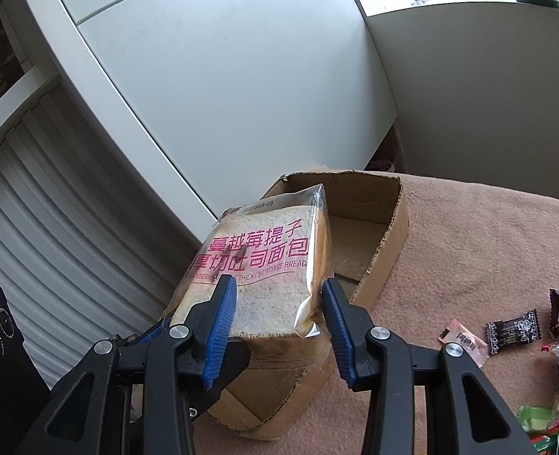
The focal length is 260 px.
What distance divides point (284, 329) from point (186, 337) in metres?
0.041

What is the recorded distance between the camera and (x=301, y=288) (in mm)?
110

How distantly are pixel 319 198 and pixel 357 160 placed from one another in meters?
0.461

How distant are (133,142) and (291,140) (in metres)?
0.255

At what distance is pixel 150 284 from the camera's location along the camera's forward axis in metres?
0.426

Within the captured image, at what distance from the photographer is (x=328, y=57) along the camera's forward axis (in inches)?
17.09

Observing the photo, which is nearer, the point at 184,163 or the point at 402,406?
the point at 402,406

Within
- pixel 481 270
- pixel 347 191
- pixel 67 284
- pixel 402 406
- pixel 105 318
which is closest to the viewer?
pixel 402 406

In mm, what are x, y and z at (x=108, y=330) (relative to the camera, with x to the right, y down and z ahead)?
(-318, 195, 378)

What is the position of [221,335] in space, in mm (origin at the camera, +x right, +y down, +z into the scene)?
(-21, 40, 87)

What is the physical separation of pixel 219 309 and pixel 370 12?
2.519 ft

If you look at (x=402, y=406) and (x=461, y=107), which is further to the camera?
(x=461, y=107)

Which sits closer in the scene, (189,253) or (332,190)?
(332,190)

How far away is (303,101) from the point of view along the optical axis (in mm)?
414

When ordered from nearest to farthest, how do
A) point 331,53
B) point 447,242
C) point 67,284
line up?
1. point 447,242
2. point 67,284
3. point 331,53

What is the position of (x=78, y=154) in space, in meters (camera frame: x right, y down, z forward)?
(-0.306, -0.108, 0.294)

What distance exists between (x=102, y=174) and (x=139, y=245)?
0.139 m

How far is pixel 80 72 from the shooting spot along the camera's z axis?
0.177 m

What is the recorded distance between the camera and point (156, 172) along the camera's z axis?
27.0cm

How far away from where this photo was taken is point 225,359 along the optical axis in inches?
3.80

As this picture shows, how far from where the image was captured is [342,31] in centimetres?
44.8

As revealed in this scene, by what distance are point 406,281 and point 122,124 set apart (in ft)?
1.099

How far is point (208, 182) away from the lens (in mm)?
329
